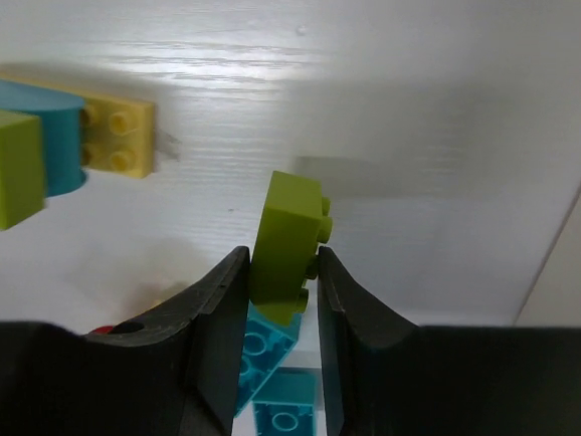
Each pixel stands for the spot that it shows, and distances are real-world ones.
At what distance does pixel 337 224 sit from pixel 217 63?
0.278ft

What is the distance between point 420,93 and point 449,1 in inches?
1.31

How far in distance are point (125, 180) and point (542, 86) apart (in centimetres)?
17.8

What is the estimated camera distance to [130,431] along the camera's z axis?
5.7 cm

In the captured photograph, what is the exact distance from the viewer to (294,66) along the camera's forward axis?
15.3 centimetres

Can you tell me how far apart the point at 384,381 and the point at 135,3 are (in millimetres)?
161

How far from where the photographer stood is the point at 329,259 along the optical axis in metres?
0.129

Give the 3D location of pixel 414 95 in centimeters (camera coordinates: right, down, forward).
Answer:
(4.9, -4.8, 15.2)

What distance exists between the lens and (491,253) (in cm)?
17.5

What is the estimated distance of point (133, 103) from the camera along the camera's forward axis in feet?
0.523

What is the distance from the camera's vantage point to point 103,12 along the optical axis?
152 millimetres

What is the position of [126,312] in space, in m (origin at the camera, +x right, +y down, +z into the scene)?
(-0.088, 0.051, 0.214)

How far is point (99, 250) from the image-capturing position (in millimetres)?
199

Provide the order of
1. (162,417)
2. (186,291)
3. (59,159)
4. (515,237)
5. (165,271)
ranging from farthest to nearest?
(165,271) > (515,237) > (59,159) > (186,291) > (162,417)

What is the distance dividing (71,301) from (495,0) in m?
0.241

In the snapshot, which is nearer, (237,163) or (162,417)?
(162,417)

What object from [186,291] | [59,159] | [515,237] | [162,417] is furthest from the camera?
[515,237]

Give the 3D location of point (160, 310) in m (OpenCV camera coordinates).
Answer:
(-0.029, 0.020, 0.088)

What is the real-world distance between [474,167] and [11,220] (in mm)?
167

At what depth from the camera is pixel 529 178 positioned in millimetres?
159

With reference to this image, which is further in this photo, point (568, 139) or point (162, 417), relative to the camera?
point (568, 139)

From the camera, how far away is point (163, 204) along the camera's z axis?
0.184 metres

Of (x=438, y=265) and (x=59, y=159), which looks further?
(x=438, y=265)
